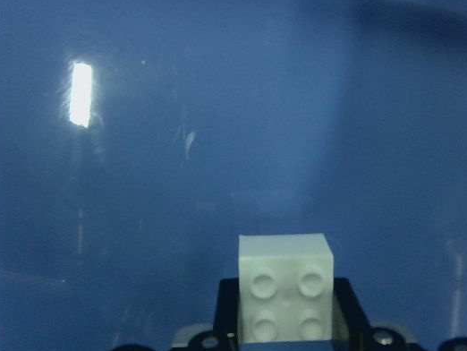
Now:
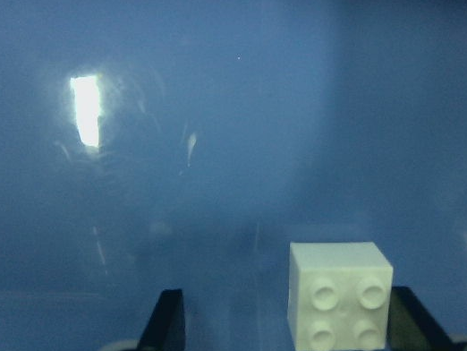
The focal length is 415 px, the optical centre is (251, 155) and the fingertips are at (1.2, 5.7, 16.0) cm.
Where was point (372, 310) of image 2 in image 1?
[312, 298]
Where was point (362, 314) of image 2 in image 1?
[304, 303]
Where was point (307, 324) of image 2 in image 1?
[249, 313]
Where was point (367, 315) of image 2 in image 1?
[309, 304]
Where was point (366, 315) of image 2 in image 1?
[308, 304]
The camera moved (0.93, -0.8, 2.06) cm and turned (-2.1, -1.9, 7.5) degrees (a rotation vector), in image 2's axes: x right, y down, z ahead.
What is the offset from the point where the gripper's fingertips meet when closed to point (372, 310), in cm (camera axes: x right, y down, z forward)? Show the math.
In image 1: (312, 298)
Lens distortion: small
With the camera's turn undone = (312, 298) rotated by (2.1, 1.9, -7.5) degrees = (342, 272)
Shift in y = 272 - 310 = -38 px
Pixels from centre = 272 - 155 = 117 px
Depth = (focal length · move down - pixels from centre · move ahead) / shift = (415 · (-0.8) - 117 · 2.06) / (-38) = (-332 - 241.02) / (-38) = -573.02 / (-38) = 15.1 cm
Right of the camera = (x - centre x) · depth / focal length = (372 - 251) · 15.1 / 415 = 4.4 cm
Down from the camera = (y - centre y) · depth / focal length = (310 - 155) · 15.1 / 415 = 5.6 cm
From the fingertips = (right, down, depth) - fingertips = (4.4, 5.6, 15.1) - (1.2, 5.7, 16.0) = (3.2, -0.1, -0.9) cm
Between the fingers? maybe
